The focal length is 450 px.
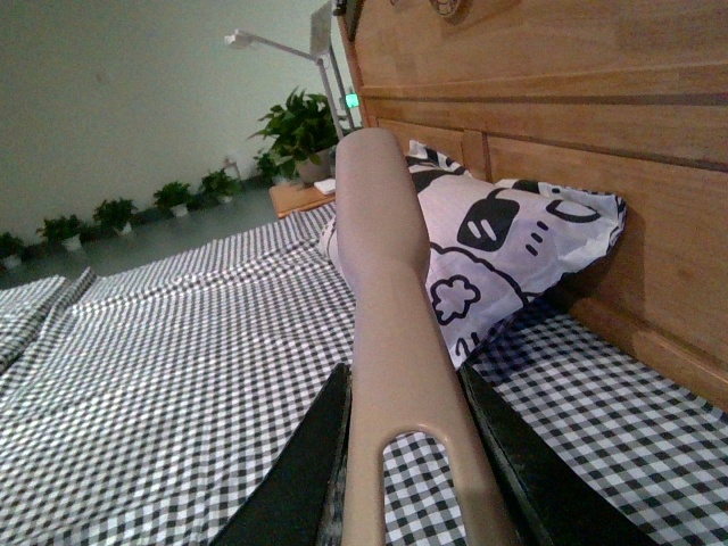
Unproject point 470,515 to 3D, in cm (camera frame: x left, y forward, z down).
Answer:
(-1.7, 7.0, 3.7)

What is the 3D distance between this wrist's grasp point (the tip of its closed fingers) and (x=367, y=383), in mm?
12

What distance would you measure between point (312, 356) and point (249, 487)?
9.92 inches

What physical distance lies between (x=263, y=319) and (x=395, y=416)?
85.9cm

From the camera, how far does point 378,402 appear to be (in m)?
0.09

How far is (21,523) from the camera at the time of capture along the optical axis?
57.1 centimetres

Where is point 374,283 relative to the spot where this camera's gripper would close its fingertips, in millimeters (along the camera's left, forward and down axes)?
(5, 22, -21)

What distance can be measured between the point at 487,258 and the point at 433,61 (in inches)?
19.85

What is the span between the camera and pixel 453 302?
58.5 cm

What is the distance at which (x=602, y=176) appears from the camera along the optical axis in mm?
532

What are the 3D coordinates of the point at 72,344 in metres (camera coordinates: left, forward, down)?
(0.678, 1.047, 0.156)

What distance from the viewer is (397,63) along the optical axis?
1.09 meters

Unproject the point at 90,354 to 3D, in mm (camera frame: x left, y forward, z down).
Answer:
(591, 973, 167)

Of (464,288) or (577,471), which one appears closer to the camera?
(577,471)

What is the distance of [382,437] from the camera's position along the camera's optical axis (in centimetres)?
7.9

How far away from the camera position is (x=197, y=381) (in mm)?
770

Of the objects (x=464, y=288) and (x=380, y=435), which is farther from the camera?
(x=464, y=288)

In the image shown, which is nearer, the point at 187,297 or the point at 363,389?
the point at 363,389

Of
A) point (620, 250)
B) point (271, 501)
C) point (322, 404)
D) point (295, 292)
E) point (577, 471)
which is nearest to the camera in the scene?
point (271, 501)

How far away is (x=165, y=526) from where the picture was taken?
50.5 cm

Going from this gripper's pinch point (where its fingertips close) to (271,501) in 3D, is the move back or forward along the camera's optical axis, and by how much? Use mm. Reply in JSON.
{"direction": "back", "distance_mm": 38}

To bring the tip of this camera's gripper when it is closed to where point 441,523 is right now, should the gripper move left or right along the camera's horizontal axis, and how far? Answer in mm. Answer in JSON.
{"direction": "right", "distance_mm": 66}

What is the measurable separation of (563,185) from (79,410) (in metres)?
0.86

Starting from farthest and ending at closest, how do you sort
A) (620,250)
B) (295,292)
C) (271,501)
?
(295,292) > (620,250) > (271,501)

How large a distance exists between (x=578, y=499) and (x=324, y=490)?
36mm

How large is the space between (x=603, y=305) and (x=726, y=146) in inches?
10.61

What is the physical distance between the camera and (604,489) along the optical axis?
16.33 inches
